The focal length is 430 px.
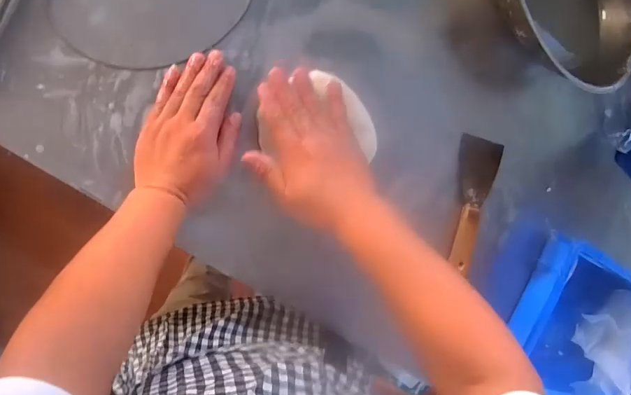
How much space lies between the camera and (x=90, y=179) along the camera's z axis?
17.55 inches

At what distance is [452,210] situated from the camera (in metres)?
0.552

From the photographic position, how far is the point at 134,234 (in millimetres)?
354

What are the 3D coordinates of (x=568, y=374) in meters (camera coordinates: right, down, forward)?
(0.541, 0.328, 0.718)

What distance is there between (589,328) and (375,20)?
0.686m

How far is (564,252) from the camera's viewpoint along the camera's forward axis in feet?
1.848

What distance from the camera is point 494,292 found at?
0.603 m

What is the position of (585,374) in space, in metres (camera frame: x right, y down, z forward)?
(0.593, 0.334, 0.722)

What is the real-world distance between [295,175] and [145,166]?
15.7 centimetres

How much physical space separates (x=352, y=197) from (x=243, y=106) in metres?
0.160

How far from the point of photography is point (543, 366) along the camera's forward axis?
69.4cm

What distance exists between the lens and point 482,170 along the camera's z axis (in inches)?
21.73

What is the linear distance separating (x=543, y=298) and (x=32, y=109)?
730mm

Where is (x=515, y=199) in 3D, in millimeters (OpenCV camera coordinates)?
(294, -4, 581)

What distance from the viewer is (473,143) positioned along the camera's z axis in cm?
54.0

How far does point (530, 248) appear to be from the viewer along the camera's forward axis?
0.607m
